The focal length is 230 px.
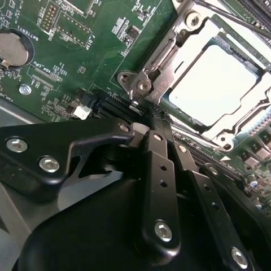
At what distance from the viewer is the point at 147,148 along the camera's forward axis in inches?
4.13

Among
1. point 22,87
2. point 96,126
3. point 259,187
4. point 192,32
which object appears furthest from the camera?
point 259,187

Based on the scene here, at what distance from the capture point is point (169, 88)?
0.468ft

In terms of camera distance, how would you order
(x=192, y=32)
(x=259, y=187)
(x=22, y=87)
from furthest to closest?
(x=259, y=187) > (x=22, y=87) > (x=192, y=32)

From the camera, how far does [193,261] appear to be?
0.07m

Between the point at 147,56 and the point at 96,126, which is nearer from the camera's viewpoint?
the point at 96,126

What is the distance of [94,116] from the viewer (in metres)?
0.15

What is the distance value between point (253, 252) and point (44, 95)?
149 millimetres

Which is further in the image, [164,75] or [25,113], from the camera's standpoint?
[25,113]

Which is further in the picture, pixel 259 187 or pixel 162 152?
pixel 259 187

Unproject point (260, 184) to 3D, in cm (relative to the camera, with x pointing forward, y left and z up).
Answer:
(19.0, -10.8, -4.2)

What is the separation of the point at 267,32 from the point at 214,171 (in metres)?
0.09

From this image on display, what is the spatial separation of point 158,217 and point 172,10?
11.0 centimetres

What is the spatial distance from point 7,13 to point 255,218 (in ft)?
0.55

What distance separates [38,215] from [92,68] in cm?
10.3

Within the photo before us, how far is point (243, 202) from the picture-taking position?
100 mm

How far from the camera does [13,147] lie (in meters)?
0.07

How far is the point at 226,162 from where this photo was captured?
18.1 centimetres

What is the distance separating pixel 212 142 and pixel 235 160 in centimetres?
3.0

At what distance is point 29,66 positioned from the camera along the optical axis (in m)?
0.14

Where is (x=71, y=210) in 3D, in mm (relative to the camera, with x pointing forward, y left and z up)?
(66, 19, -22)

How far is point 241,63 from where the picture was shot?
0.420 feet

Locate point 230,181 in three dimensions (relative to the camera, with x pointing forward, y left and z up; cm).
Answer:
(11.6, -4.9, -2.4)
